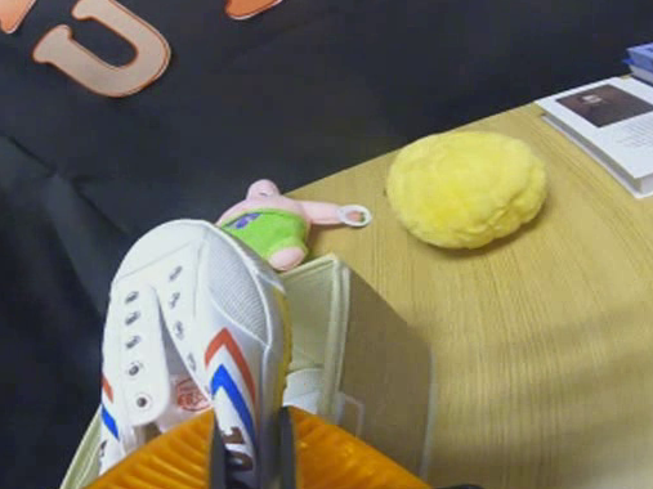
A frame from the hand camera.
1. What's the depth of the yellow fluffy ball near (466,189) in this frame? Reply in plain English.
Along the camera's viewing axis, the yellow fluffy ball near (466,189) is 28.3cm out.
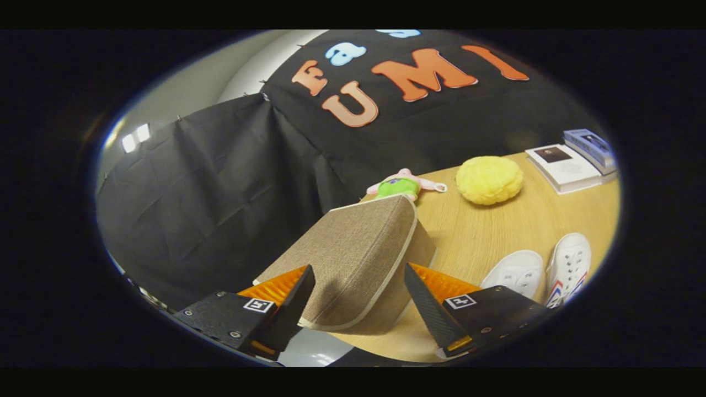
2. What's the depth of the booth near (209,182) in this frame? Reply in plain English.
Along the camera's viewing axis, the booth near (209,182) is 61.2cm out.
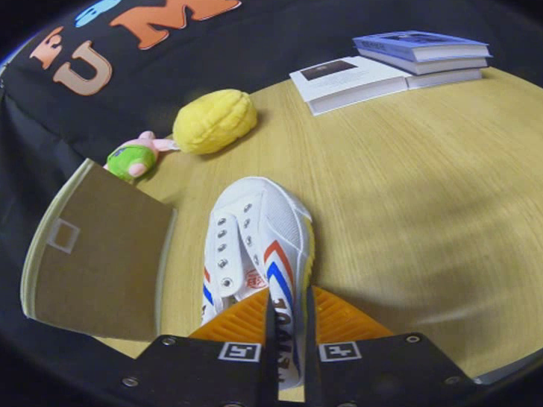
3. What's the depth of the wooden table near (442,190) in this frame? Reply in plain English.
Along the camera's viewing axis, the wooden table near (442,190) is 15.0cm out.
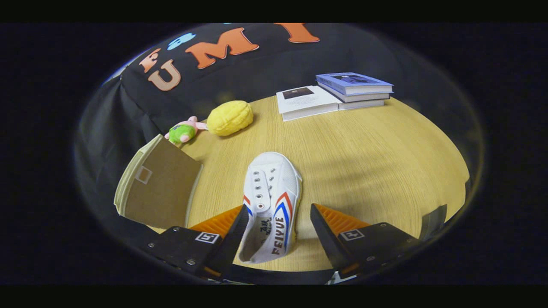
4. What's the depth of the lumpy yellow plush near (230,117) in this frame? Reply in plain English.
Along the camera's viewing axis, the lumpy yellow plush near (230,117) is 27.6cm out.
